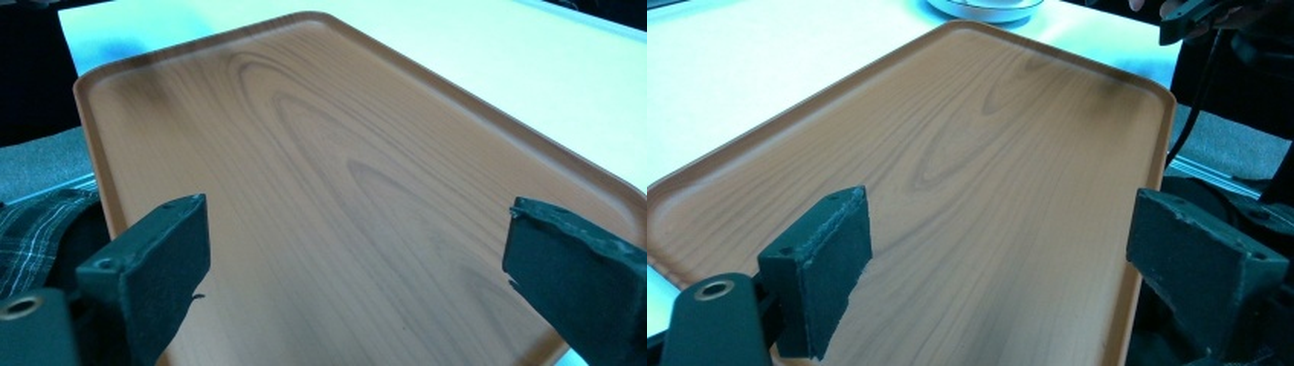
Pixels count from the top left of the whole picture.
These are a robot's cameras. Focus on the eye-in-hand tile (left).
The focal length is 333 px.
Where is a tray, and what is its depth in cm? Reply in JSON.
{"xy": [321, 138], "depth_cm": 24.9}
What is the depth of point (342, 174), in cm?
22.4
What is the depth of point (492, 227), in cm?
19.0
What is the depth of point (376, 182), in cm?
21.7
